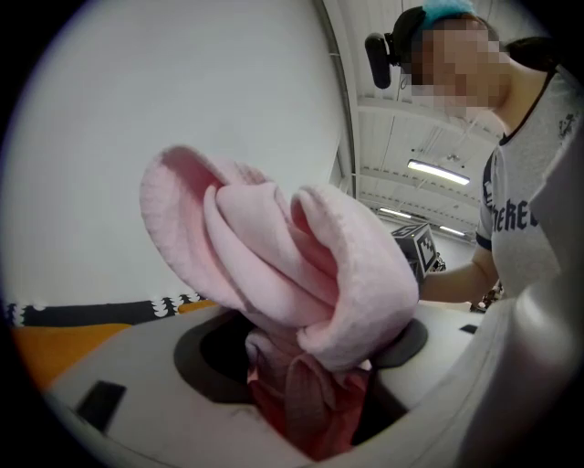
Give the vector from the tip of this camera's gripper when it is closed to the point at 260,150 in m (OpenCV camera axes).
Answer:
(-0.180, -0.441, 0.476)

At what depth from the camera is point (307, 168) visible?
1053mm

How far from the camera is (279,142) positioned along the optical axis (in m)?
0.686

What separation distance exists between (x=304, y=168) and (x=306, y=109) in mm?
449

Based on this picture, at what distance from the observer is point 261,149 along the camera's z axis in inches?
23.22

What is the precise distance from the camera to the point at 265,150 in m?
0.617

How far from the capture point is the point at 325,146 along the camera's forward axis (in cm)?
128.2

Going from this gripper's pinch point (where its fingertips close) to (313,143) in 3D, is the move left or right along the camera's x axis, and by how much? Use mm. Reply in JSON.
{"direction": "right", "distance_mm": 131}

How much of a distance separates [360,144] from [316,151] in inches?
69.19

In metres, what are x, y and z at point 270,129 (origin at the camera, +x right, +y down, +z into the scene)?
(-0.133, -0.519, 0.596)

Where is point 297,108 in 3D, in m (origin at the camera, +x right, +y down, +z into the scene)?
(0.000, -0.803, 0.717)

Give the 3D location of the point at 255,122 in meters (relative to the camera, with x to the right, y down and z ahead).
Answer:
(-0.183, -0.493, 0.507)

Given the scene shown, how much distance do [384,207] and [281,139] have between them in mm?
4501

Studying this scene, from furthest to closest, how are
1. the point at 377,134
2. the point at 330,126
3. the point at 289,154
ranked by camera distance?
the point at 377,134, the point at 330,126, the point at 289,154

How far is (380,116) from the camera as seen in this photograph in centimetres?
146.7

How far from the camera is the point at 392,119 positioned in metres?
1.414

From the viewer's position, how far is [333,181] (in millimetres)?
2552

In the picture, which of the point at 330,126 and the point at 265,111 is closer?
the point at 265,111

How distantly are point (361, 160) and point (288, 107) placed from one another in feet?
8.569

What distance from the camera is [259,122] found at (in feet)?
1.723

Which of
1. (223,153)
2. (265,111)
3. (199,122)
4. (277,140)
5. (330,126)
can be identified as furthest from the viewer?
(330,126)

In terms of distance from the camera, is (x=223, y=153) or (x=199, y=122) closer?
(x=199, y=122)

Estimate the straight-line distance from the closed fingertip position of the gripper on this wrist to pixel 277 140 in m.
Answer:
0.794

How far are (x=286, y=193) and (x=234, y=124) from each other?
0.519 meters

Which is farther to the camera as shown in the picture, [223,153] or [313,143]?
[313,143]

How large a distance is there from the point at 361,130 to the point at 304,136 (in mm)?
1716
